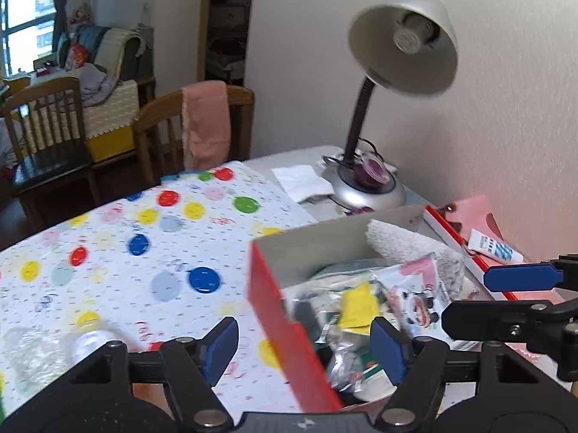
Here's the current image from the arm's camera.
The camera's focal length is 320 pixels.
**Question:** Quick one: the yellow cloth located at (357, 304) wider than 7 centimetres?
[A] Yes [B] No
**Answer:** [B] No

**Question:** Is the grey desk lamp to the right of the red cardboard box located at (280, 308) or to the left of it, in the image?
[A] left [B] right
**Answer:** [B] right

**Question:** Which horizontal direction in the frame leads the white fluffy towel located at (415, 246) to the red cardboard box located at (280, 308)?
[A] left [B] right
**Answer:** [A] left

